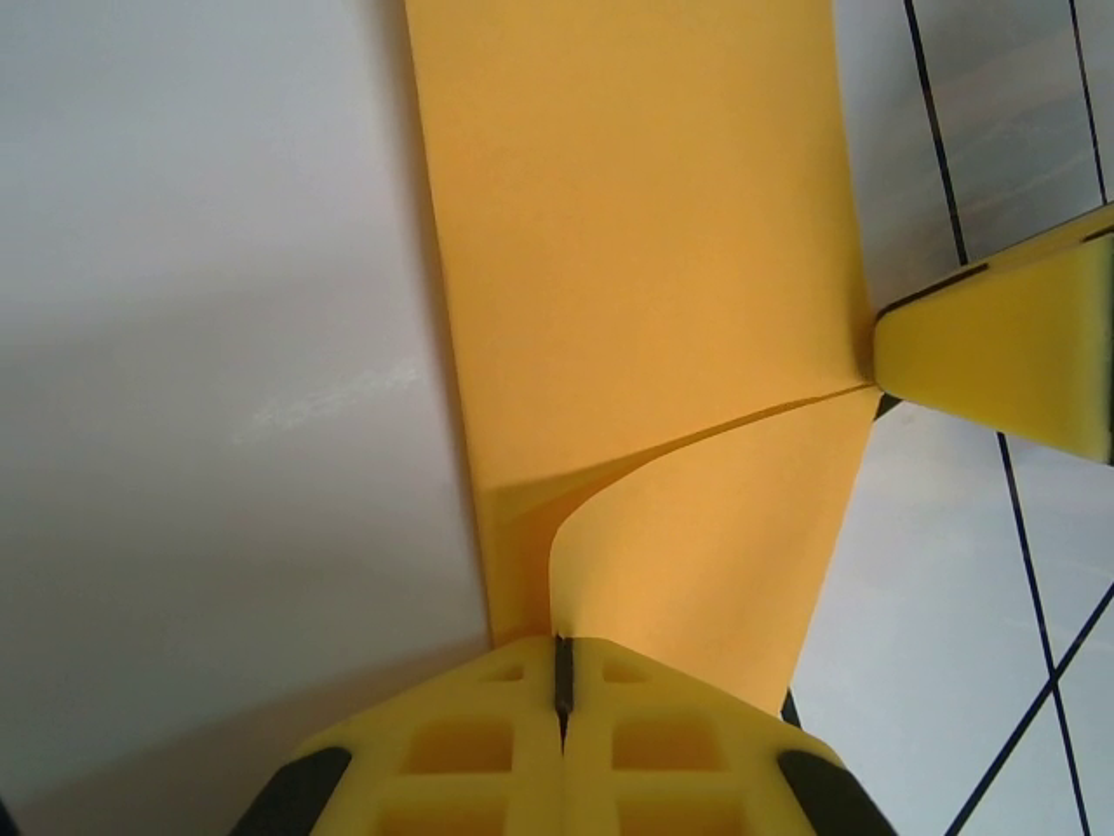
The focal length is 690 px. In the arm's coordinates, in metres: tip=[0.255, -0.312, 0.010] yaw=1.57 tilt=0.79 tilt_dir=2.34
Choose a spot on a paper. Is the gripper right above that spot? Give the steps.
Paper: at (644, 262)
Where the gripper would land: (549, 666)
Gap right in the picture ≈ 0.017 m
Gap up in the picture ≈ 0.060 m
Picture right, in the arm's axes = (cos(yaw), sin(yaw)) = (cos(1.57), sin(1.57)) = (0.001, 1.000)
Picture up, in the arm's axes = (-sin(yaw), cos(yaw)) = (-1.000, 0.001)
Move = gap right * picture right + gap up * picture up = 0.017 * (0.001, 1.000) + 0.060 * (-1.000, 0.001) = (-0.060, 0.017) m
Goal = tip + move = (0.255, -0.312) + (-0.060, 0.017) = (0.195, -0.295) m
Length of the move = sqrt((-0.060)^2 + 0.017^2) = 0.062 m
Lined up (within 0.02 m)? 0.062 >= 0.02, so no
